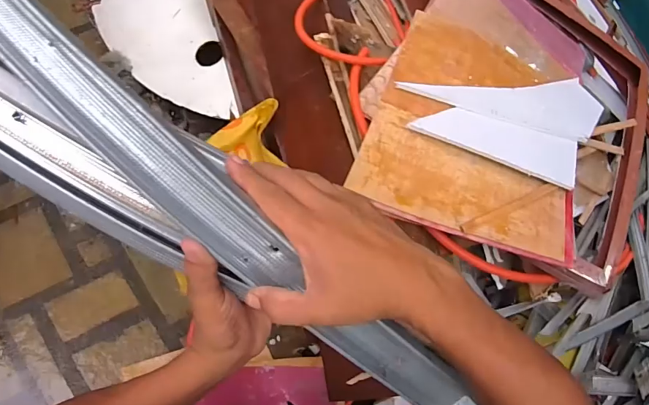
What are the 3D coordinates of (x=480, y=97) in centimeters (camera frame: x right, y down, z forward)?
(36.5, -22.3, 97.1)

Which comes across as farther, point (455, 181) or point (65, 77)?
point (455, 181)

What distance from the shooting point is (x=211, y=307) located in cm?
34.6

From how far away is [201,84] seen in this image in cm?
162.0

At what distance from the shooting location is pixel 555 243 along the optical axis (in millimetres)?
863

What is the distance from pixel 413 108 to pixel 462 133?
0.123 metres

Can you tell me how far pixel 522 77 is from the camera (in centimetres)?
102.0

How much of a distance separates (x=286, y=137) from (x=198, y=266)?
94.6 centimetres

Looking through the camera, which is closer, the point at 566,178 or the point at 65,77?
the point at 65,77

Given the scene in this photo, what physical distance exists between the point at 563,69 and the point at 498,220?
530 millimetres

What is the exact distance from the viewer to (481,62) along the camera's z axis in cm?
100.1

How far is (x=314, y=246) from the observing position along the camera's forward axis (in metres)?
0.317

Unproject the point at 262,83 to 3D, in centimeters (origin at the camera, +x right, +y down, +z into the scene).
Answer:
(-18.1, -35.3, 129.4)

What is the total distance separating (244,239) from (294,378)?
3.930 feet

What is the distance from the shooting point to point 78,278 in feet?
4.293

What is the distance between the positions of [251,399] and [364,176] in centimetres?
84.2

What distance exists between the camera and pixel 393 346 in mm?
412

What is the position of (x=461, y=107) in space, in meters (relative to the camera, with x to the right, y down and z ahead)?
(0.313, -0.199, 0.968)

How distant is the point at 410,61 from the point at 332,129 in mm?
269

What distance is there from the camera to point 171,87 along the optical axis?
64.75 inches
